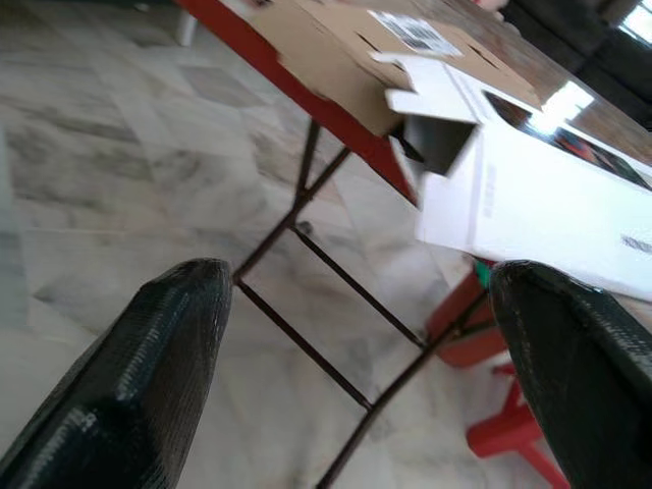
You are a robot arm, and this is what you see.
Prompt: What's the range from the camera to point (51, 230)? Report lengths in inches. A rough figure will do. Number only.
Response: 34

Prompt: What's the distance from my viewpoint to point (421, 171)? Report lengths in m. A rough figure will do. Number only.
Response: 0.17

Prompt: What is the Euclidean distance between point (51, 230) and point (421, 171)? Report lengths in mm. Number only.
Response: 929

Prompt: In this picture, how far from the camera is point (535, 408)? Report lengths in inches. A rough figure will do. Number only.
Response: 3

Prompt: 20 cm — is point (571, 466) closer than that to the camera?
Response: yes

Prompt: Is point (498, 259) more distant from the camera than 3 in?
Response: yes

